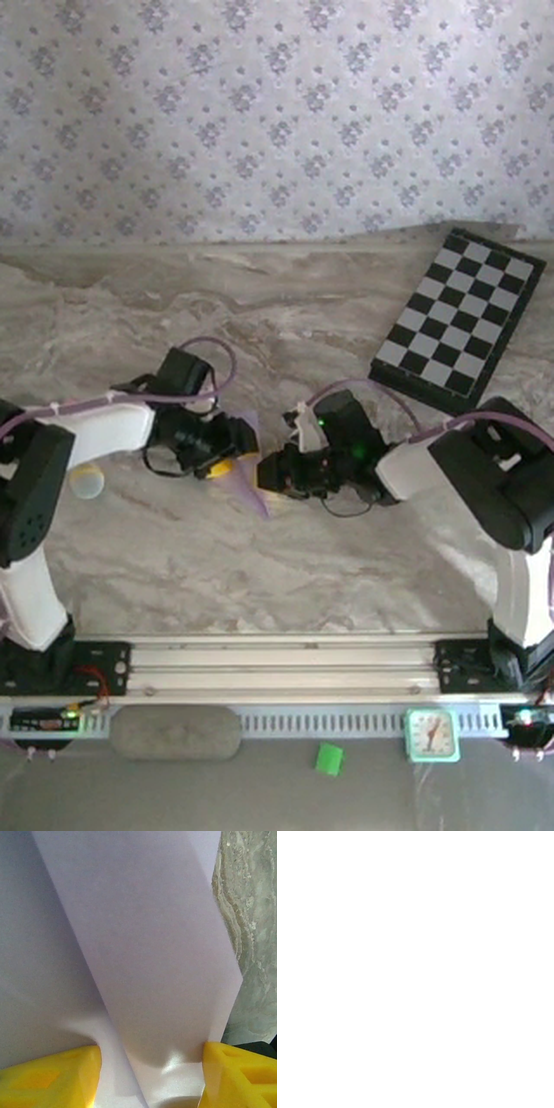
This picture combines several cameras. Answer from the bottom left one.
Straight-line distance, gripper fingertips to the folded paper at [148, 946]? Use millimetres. I'd put it at 45mm.
